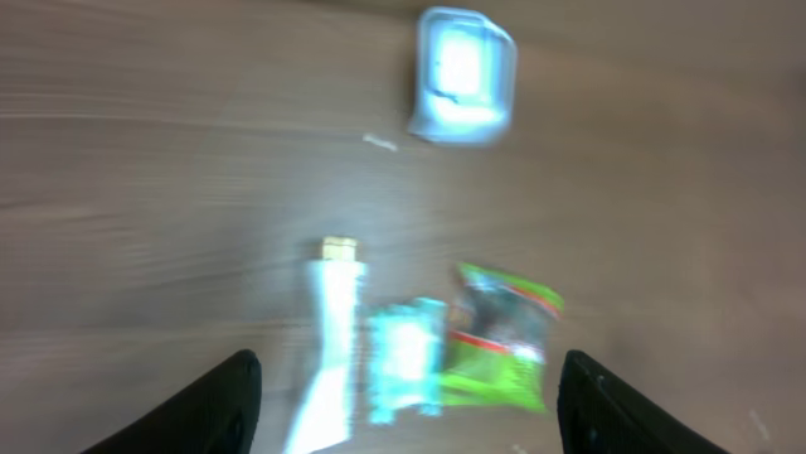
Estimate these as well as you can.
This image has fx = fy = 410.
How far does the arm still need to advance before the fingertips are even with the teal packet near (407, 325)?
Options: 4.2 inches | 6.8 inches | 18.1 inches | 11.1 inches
11.1 inches
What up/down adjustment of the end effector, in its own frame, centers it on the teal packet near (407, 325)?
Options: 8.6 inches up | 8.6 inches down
8.6 inches down
